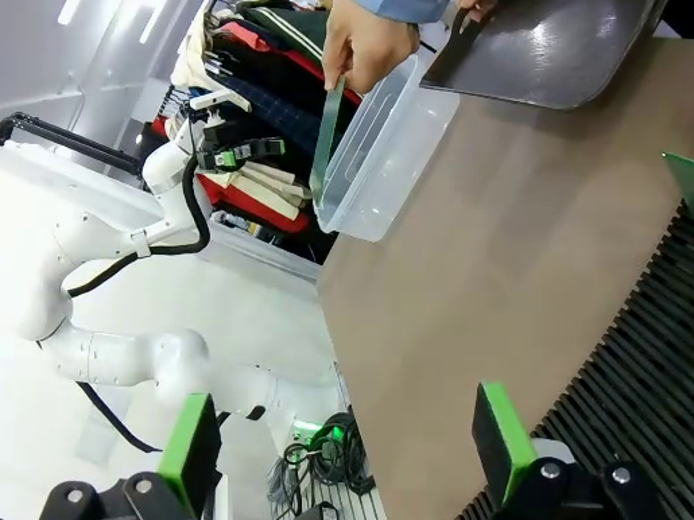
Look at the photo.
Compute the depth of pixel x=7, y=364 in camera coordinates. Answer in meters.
1.941
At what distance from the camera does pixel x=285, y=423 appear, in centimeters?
98.5
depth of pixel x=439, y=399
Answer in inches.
20.2
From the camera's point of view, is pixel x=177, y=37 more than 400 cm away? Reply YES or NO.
YES
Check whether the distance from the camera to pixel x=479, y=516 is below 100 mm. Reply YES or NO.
NO
